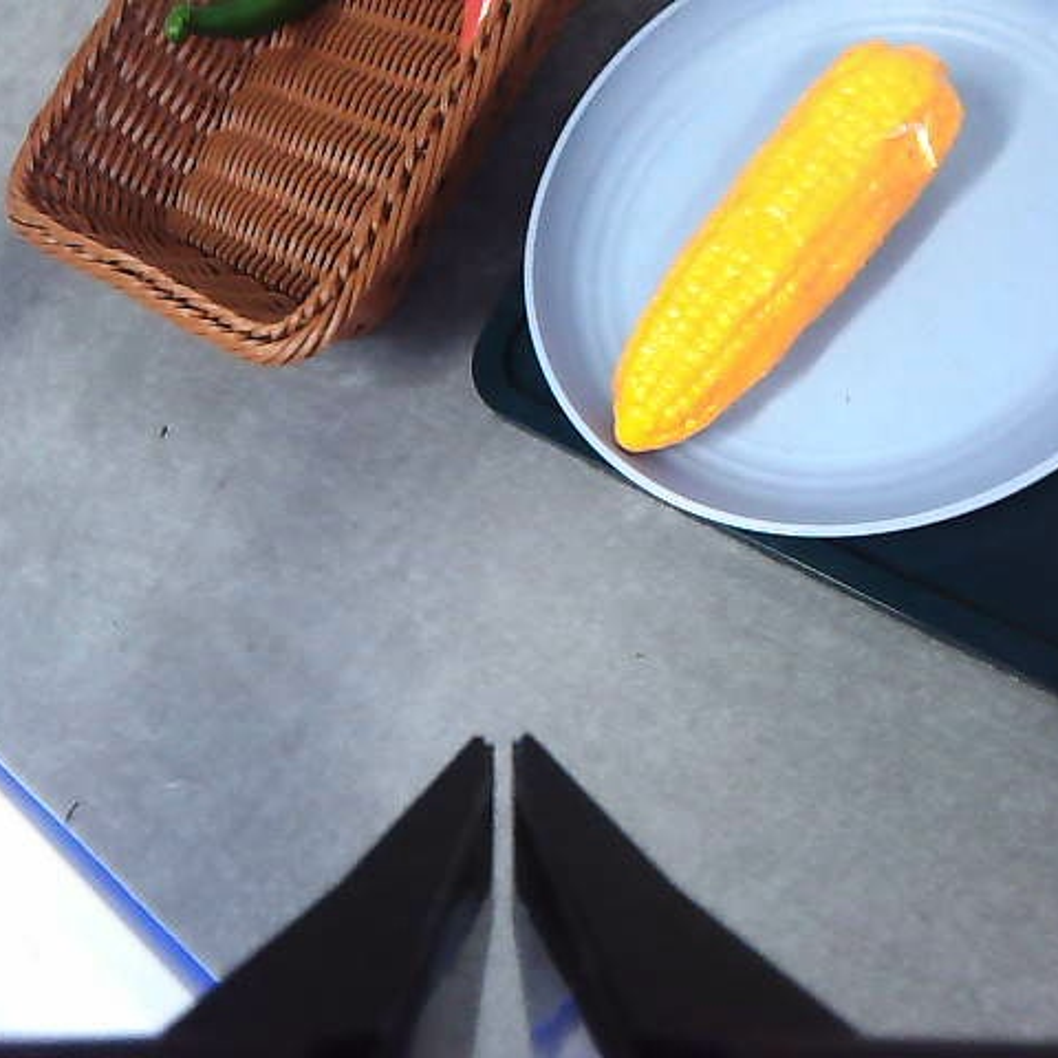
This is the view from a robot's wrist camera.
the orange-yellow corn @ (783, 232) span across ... 1.7 inches
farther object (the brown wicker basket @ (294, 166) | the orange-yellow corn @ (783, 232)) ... The brown wicker basket
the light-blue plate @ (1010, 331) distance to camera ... 11.4 inches
